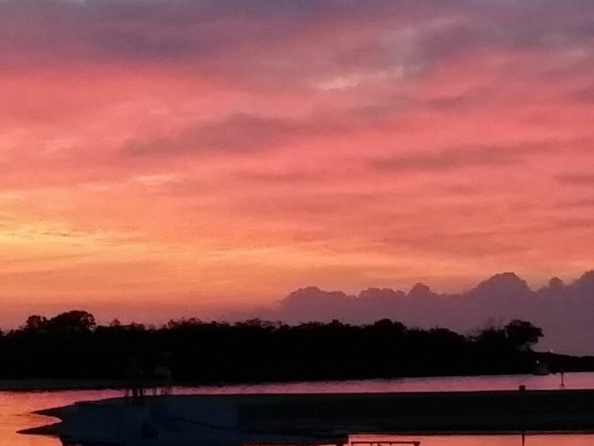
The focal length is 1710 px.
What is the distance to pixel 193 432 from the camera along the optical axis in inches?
2218

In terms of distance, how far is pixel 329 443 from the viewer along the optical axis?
55.9m

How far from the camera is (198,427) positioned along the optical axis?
56.4 m

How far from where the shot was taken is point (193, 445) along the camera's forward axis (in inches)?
2221

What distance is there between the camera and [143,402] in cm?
5671
